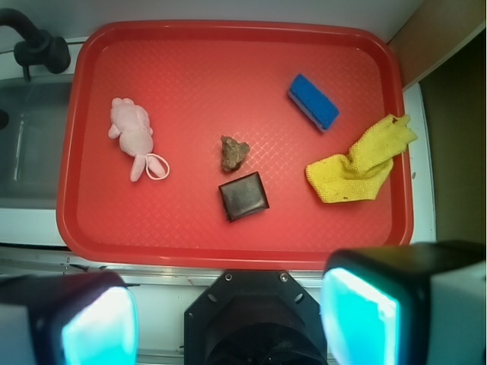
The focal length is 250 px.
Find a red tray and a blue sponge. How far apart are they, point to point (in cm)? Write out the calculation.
Red tray: pixel (229, 254), depth ≈ 27.9 cm
Blue sponge: pixel (314, 101), depth ≈ 29.1 cm
Gap in the image plane ≈ 20.2 cm
Depth gap = 29.1 - 27.9 = 1.2 cm
Total distance = sqrt(gap in the image plane^2 + depth gap^2) = sqrt(20.2^2 + 1.2^2) = 20.2 cm
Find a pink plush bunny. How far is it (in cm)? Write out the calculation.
Position in the image: (133, 136)
Edges: (119, 98), (143, 172)
Apparent size = sqrt((143 - 119)^2 + (172 - 98)^2) = 78 px
Actual size ≈ 9.1 cm
Distance from the camera = focal length * actual size / apparent size = 250 * 9.1 / 78 = 29.2 cm
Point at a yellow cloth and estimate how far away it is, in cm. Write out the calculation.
Position in the image: (361, 162)
Edges: (354, 143), (381, 186)
Apparent size = sqrt((381 - 354)^2 + (186 - 143)^2) = 51 px
Actual size ≈ 5.5 cm
Distance from the camera = focal length * actual size / apparent size = 250 * 5.5 / 51 = 27.0 cm
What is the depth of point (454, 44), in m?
0.22
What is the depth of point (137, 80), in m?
0.31
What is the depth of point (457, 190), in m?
0.27
